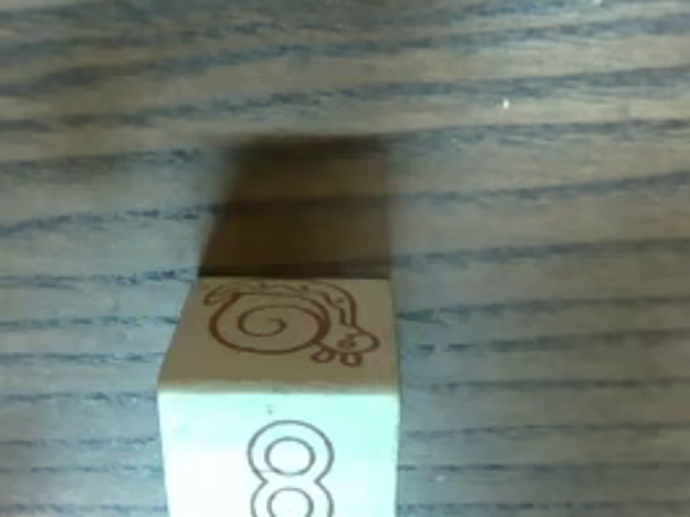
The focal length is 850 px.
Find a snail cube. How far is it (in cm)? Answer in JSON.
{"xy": [280, 377], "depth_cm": 10.5}
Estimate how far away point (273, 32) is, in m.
0.12
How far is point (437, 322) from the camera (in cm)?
13.5
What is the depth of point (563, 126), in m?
0.12
